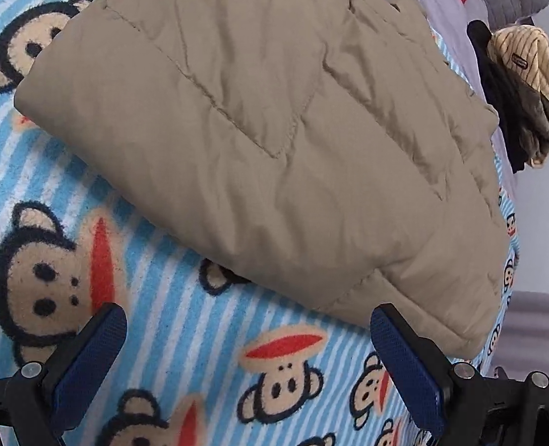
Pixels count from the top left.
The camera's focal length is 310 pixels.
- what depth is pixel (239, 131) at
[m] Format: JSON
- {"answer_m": 0.116}
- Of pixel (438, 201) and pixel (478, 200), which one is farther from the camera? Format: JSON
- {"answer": "pixel (478, 200)"}
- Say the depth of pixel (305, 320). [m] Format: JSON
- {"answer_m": 0.209}
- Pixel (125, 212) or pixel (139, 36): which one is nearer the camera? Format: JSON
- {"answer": "pixel (139, 36)"}
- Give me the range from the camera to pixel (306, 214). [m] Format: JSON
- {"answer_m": 0.129}
